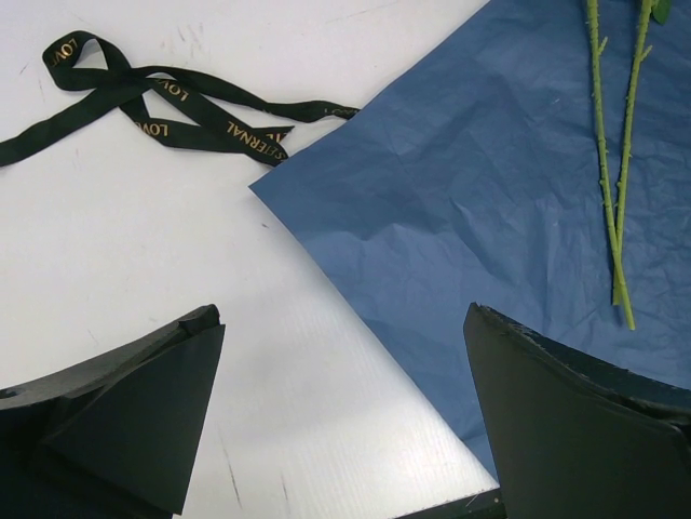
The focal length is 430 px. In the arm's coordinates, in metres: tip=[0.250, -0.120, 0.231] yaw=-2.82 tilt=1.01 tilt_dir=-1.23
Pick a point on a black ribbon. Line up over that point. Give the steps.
Black ribbon: pixel (119, 85)
Spot straight below the gripper: (357, 318)
Error right in the picture ≈ -0.222 m
Error up in the picture ≈ 0.216 m
Picture right, in the arm's axes = (cos(yaw), sin(yaw)) = (cos(-2.82), sin(-2.82)) = (-0.949, -0.316)
Picture up, in the arm's axes = (-sin(yaw), cos(yaw)) = (0.316, -0.949)
Move = error right × picture right + error up × picture up = -0.222 × (-0.949, -0.316) + 0.216 × (0.316, -0.949) = (0.279, -0.135) m
Goal = tip + move = (0.250, -0.120) + (0.279, -0.135) = (0.529, -0.255) m
Distance to move = √(0.279² + (-0.135)²) = 0.310 m
Lined up already (within 0.02 m)? 0.310 ≥ 0.02, so no
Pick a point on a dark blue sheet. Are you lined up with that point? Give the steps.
Dark blue sheet: pixel (455, 197)
Spot straight below the gripper: (357, 318)
Error right in the picture ≈ 0.086 m
Error up in the picture ≈ 0.105 m
Picture right, in the arm's axes = (cos(yaw), sin(yaw)) = (cos(-2.82), sin(-2.82)) = (-0.949, -0.316)
Picture up, in the arm's axes = (-sin(yaw), cos(yaw)) = (0.316, -0.949)
Move = error right × picture right + error up × picture up = 0.086 × (-0.949, -0.316) + 0.105 × (0.316, -0.949) = (-0.048, -0.127) m
Goal = tip + move = (0.250, -0.120) + (-0.048, -0.127) = (0.202, -0.247) m
Distance to move = √((-0.048)² + (-0.127)²) = 0.136 m
Lined up (within 0.02 m)? 0.136 ≥ 0.02, so no
